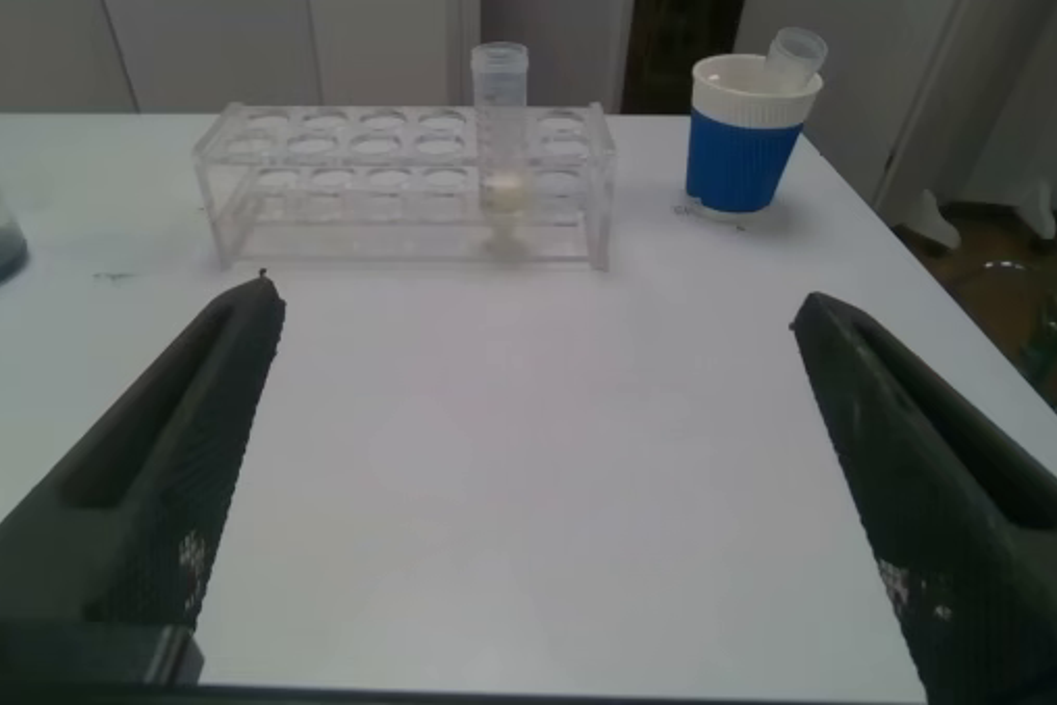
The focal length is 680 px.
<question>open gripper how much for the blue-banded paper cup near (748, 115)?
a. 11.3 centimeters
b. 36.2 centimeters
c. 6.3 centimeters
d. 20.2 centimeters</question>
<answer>c.</answer>
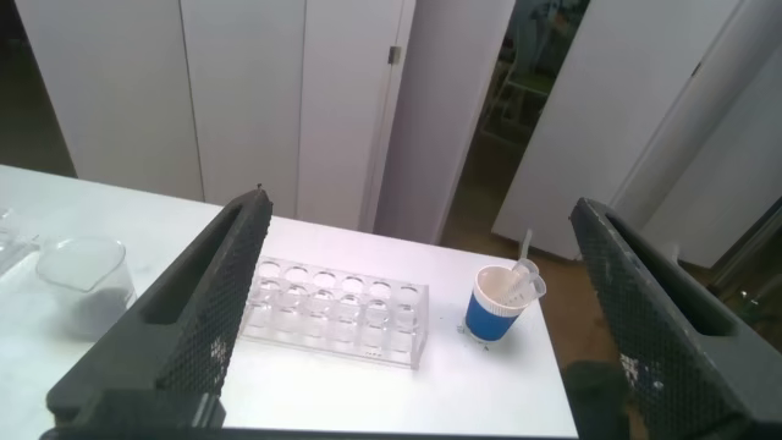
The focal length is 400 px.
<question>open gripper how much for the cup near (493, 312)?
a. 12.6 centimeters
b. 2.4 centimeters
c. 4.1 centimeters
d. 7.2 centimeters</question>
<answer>d.</answer>
